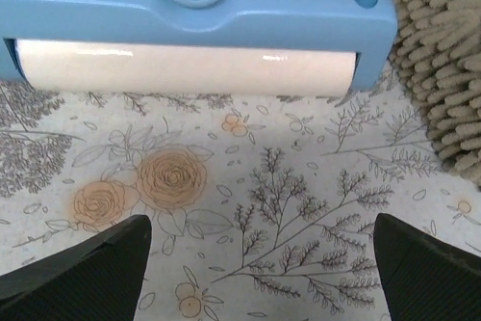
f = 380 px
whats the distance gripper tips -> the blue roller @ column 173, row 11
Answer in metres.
Measured from the fingertips, the blue roller @ column 173, row 11 is 0.113 m away.
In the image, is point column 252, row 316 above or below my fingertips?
In the image, point column 252, row 316 is below the fingertips.
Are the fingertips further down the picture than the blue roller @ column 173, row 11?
Yes.
